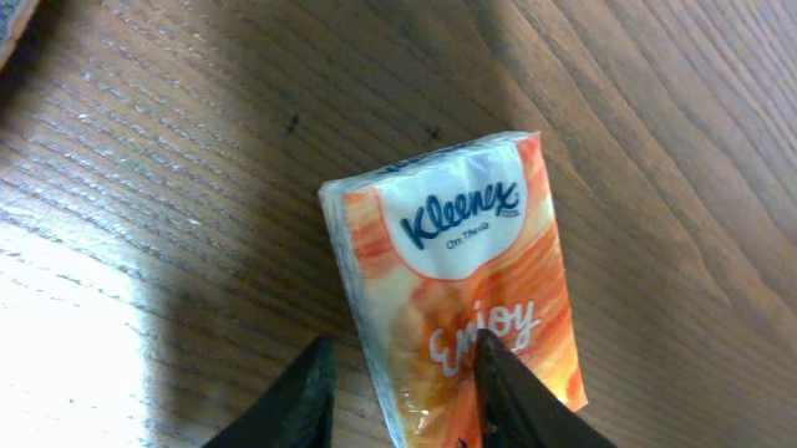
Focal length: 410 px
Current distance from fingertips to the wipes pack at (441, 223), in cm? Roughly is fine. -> 4cm
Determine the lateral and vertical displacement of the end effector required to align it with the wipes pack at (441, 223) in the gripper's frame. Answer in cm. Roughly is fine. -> 1cm to the right; 4cm up
